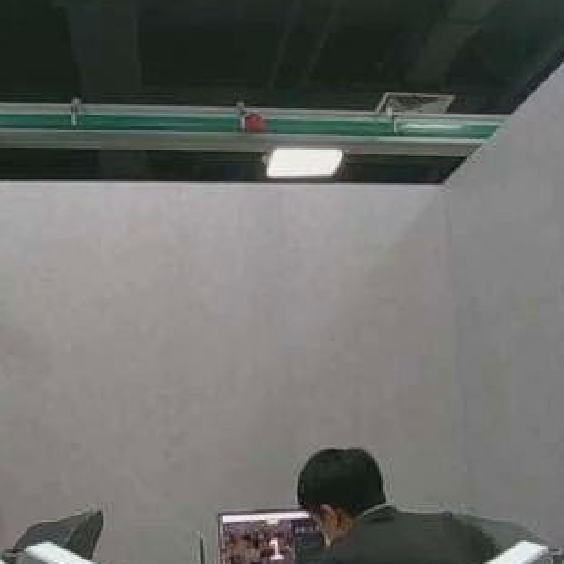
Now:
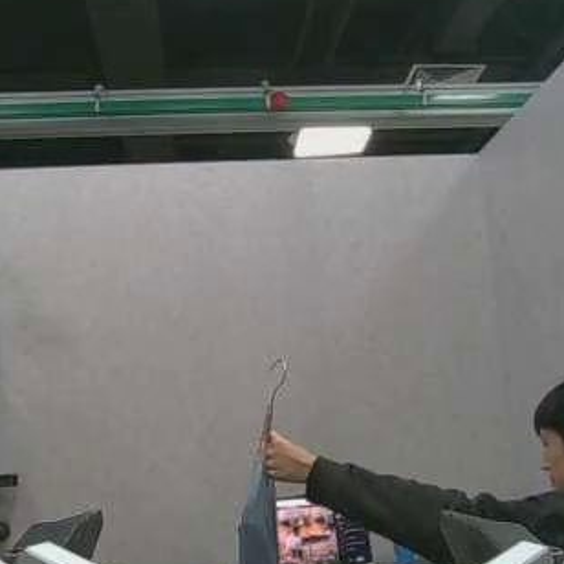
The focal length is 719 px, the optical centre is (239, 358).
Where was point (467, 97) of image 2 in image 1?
[436, 127]
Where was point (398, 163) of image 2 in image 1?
[366, 191]
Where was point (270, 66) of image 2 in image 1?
[245, 88]
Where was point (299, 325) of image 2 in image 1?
[265, 344]
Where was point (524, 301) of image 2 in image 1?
[481, 328]
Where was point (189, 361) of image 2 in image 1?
[157, 376]
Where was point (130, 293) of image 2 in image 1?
[101, 308]
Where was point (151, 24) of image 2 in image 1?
[130, 42]
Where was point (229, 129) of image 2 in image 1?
[204, 147]
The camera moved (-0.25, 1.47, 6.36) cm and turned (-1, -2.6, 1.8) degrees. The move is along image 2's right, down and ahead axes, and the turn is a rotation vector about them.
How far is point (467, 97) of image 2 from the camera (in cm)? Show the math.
Match in image 1: (436, 127)
Lens distortion: small
With the camera's turn undone = (436, 127) rotated by (1, 2.6, -1.8) degrees = (465, 103)
Parallax in y = 103 - 97 = 6 px, too small to triangulate
Estimated depth: about 444.7 cm
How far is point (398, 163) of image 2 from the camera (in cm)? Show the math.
Match in image 1: (366, 191)
Lens distortion: small
With the camera's turn undone = (366, 191) rotated by (1, 2.6, -1.8) degrees = (395, 172)
Parallax in y = 172 - 163 = 9 px, too small to triangulate
Estimated depth: about 257.7 cm
